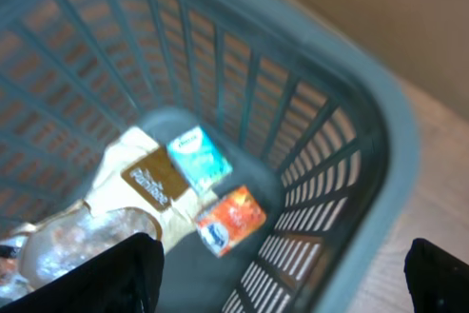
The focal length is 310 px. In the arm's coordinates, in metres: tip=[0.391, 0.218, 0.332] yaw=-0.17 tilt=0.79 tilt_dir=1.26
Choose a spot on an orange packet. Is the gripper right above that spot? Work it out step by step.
Orange packet: pixel (234, 218)
Spot straight below the gripper: (242, 246)
Offset right in the image ≈ -0.012 m
Offset up in the image ≈ 0.033 m
Image right, in the arm's axes = (cos(yaw), sin(yaw)) = (cos(-0.17), sin(-0.17)) = (0.986, -0.169)
Image up, in the arm's axes = (-sin(yaw), cos(yaw)) = (0.169, 0.986)
Move = offset right × image right + offset up × image up = -0.012 × (0.986, -0.169) + 0.033 × (0.169, 0.986) = (-0.006, 0.035) m
Goal = tip + move = (0.391, 0.218) + (-0.006, 0.035) = (0.385, 0.253) m
Distance to move = √((-0.006)² + 0.035²) = 0.036 m
Lined up (within 0.02 m)? 0.036 ≥ 0.02, so no
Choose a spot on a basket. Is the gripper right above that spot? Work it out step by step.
Basket: pixel (164, 50)
Spot straight below the gripper: (242, 246)
Offset right in the image ≈ -0.094 m
Offset up in the image ≈ 0.189 m
Image right, in the arm's axes = (cos(yaw), sin(yaw)) = (cos(-0.17), sin(-0.17)) = (0.986, -0.169)
Image up, in the arm's axes = (-sin(yaw), cos(yaw)) = (0.169, 0.986)
Move = offset right × image right + offset up × image up = -0.094 × (0.986, -0.169) + 0.189 × (0.169, 0.986) = (-0.061, 0.202) m
Goal = tip + move = (0.391, 0.218) + (-0.061, 0.202) = (0.330, 0.420) m
Distance to move = √((-0.061)² + 0.202²) = 0.211 m
Lined up (within 0.02 m)? 0.211 ≥ 0.02, so no
